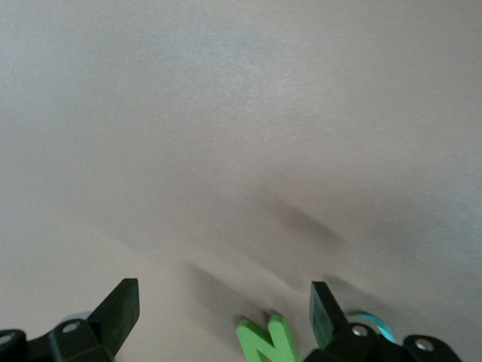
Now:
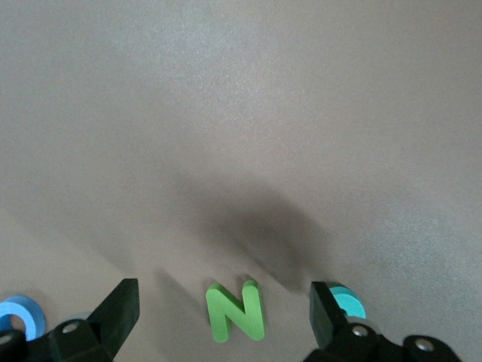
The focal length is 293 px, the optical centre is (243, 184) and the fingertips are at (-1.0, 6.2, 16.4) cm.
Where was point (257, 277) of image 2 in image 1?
[282, 310]
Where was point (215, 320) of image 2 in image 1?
[249, 355]
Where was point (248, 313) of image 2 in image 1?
[277, 346]
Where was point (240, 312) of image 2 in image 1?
[270, 346]
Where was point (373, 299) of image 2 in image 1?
[404, 326]
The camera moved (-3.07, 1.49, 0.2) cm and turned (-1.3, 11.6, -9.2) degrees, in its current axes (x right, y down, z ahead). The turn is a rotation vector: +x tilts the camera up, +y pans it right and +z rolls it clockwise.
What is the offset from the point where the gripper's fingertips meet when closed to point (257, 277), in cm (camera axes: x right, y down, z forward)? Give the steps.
Same point in image 1: (282, 310)
Lens distortion: small
Without the rotation = (282, 310) rotated by (1.3, -11.6, 9.2) degrees = (203, 302)
Parallax in x = 203 - 257 = -54 px
Pixels from centre = 203 - 243 = -40 px
Depth = (focal length * move right - pixels from centre * move ahead) / parallax = (293 * (-3.07) - (-40) * 0.2) / (-54) = (-899.51 - (-8)) / (-54) = -891.51 / (-54) = 16.5 cm
Right of the camera = (x - centre x) * depth / focal length = (257 - 243) * 16.5 / 293 = 0.8 cm
Down from the camera = (y - centre y) * depth / focal length = (277 - 184) * 16.5 / 293 = 5.2 cm
Offset = (right, down, depth) - fingertips = (0.8, 5.2, 16.5) - (-1.0, 6.2, 16.4) = (1.8, -1.0, 0.1) cm
Between the fingers? yes
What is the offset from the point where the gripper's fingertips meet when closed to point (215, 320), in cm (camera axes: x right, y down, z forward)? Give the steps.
Same point in image 1: (249, 355)
Lens distortion: small
Without the rotation = (249, 355) rotated by (1.3, -11.6, 9.2) degrees = (162, 344)
Parallax in x = 162 - 215 = -53 px
Pixels from centre = 162 - 243 = -81 px
Depth = (focal length * move right - pixels from centre * move ahead) / parallax = (293 * (-3.07) - (-81) * 0.2) / (-53) = (-899.51 - (-16.2)) / (-53) = -883.31 / (-53) = 16.7 cm
Right of the camera = (x - centre x) * depth / focal length = (215 - 243) * 16.7 / 293 = -1.6 cm
Down from the camera = (y - centre y) * depth / focal length = (320 - 184) * 16.7 / 293 = 7.8 cm
Offset = (right, down, depth) - fingertips = (-1.6, 7.8, 16.7) - (-1.0, 6.2, 16.4) = (-0.6, 1.6, 0.3) cm
Between the fingers? maybe
